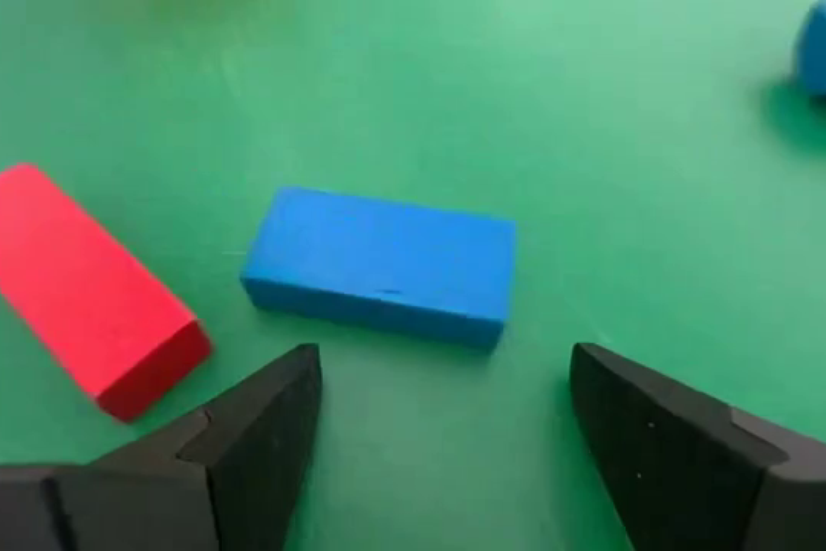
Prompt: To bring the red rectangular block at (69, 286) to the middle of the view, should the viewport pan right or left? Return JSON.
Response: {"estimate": "left"}

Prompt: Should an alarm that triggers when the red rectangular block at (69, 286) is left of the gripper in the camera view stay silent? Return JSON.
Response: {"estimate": "no"}

